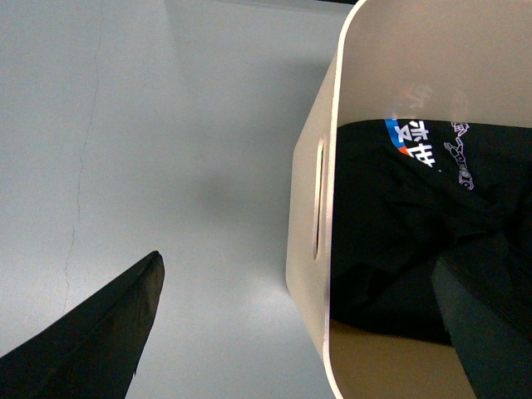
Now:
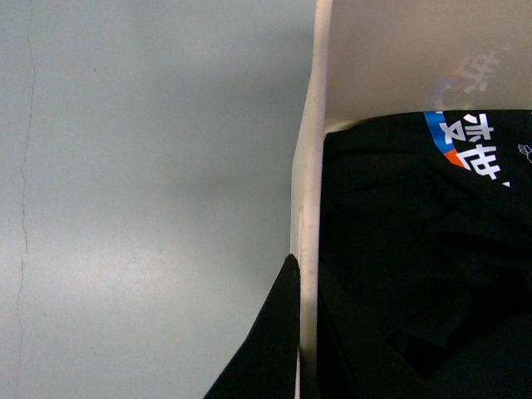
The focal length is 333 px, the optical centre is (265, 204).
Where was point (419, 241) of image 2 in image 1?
[381, 206]
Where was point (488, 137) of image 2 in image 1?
[425, 138]
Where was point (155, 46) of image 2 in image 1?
[190, 69]
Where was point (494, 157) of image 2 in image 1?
[430, 153]
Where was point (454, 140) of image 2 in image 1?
[404, 139]
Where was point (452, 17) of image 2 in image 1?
[392, 56]
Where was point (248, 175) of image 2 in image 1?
[258, 164]
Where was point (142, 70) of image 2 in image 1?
[180, 85]
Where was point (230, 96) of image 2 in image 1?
[246, 107]
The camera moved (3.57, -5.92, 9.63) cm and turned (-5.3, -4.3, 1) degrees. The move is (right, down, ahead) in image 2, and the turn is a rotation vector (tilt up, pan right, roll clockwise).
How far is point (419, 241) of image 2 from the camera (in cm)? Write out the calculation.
Same point in image 1: (381, 206)
Lens distortion: small
Corrected for the turn = (381, 206) rotated by (5.3, 4.3, -1) degrees = (410, 172)
Shift in y = 172 - 241 = -69 px
Pixels from centre = 172 - 204 = -32 px
Depth = (focal length × move down - pixels from centre × move ahead) / shift = (333 × (-5.92) - (-32) × 9.63) / (-69) = (-1971.36 - (-308.16)) / (-69) = -1663.2 / (-69) = 24.1 cm
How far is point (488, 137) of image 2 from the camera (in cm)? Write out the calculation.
Same point in image 1: (425, 138)
Lens distortion: small
Corrected for the turn = (425, 138) rotated by (5.3, 4.3, -1) degrees = (460, 99)
Shift in y = 99 - 137 = -38 px
Pixels from centre = 99 - 204 = -105 px
Depth = (focal length × move down - pixels from centre × move ahead) / shift = (333 × (-5.92) - (-105) × 9.63) / (-38) = (-1971.36 - (-1011.15)) / (-38) = -960.21 / (-38) = 25.3 cm
